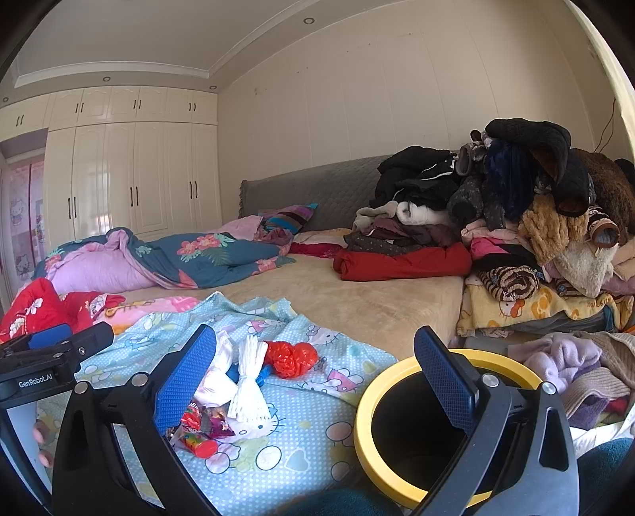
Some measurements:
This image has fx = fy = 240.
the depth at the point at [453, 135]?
1.29 meters.

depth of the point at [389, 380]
0.30 meters.

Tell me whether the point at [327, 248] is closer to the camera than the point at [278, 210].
Yes.

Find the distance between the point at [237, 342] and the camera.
0.47 meters.

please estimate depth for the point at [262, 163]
2.44 meters.

